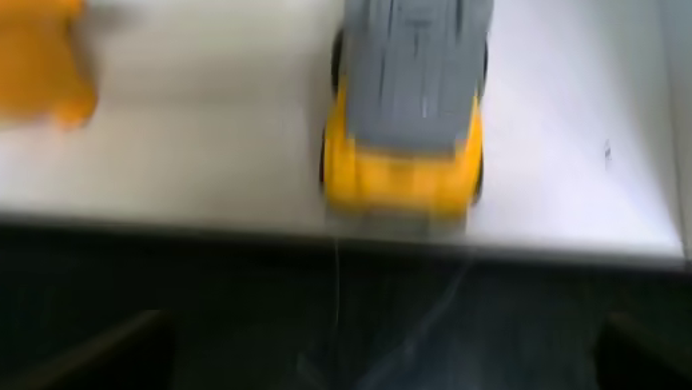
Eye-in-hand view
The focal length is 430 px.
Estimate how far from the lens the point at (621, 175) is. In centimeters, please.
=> 18.0 cm
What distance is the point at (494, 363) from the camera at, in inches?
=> 10.1 in
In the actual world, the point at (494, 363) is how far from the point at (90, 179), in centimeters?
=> 23.9 cm
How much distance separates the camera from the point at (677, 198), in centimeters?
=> 17.6 cm
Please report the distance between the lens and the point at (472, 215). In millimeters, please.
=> 180 mm
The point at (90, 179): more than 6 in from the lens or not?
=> yes
